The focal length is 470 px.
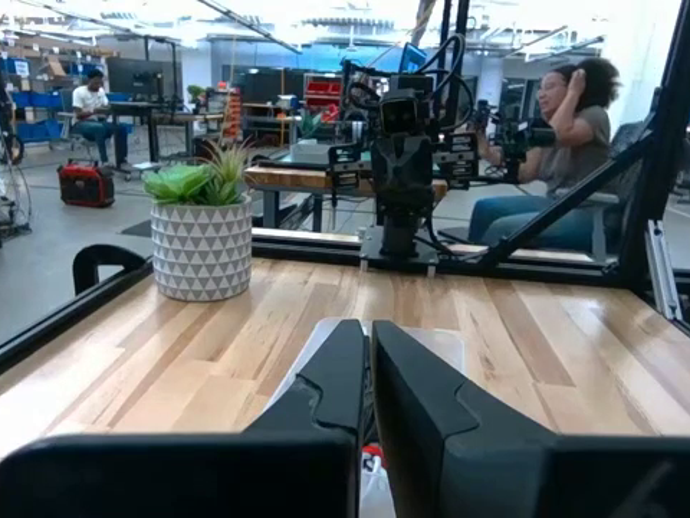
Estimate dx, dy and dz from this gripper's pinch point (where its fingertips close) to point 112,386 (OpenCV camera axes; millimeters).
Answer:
(-217, 95, 303)

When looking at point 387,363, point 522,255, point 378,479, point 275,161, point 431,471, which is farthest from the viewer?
point 275,161

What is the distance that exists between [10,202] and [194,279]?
12.223 feet

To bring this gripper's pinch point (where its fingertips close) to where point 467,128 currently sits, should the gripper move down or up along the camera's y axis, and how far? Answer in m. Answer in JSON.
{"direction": "up", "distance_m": 0.183}

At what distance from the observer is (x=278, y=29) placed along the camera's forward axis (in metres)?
4.572

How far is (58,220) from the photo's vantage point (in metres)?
3.772

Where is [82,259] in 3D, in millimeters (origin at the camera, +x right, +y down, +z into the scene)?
(-364, 1, 634)

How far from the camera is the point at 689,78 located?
0.632 m

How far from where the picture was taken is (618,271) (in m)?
0.719

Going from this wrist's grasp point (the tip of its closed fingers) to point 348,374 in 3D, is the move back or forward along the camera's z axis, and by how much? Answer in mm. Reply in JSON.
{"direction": "back", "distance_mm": 33}

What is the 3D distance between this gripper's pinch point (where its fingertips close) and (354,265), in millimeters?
651

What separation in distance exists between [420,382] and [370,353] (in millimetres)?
19

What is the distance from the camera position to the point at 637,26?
12.866ft

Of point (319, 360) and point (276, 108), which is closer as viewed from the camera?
point (319, 360)

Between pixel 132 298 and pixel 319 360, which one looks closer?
pixel 319 360

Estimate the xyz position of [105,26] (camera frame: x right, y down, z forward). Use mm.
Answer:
(-2452, -2376, 4688)

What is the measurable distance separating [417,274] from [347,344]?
0.658 m

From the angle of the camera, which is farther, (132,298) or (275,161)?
(275,161)

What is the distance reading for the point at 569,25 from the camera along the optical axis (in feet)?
13.401

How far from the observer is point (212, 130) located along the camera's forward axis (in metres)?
4.844

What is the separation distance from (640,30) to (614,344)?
447.0 centimetres

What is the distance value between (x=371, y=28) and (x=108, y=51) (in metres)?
2.656

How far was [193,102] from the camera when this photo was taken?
480.7 cm

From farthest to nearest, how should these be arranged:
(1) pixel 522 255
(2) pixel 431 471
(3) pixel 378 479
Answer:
(1) pixel 522 255
(3) pixel 378 479
(2) pixel 431 471

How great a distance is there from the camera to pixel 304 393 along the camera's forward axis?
6.9 cm

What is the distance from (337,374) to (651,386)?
19.96 inches

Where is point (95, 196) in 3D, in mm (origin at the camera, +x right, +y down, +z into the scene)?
(-2216, -554, 4070)
